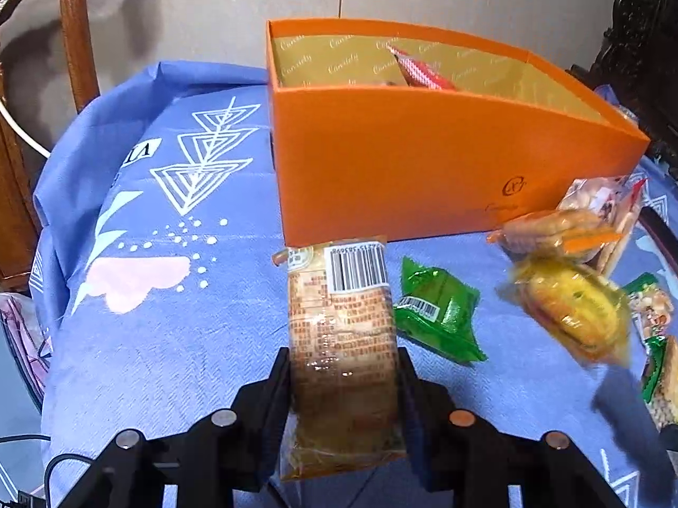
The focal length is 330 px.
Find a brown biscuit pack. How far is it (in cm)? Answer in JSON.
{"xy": [342, 347], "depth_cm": 11.1}
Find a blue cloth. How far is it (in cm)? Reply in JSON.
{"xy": [178, 331], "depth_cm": 18.1}
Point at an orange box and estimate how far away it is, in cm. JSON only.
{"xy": [432, 162], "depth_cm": 17.3}
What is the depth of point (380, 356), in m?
0.11
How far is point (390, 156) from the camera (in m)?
0.17
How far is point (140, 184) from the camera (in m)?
0.26
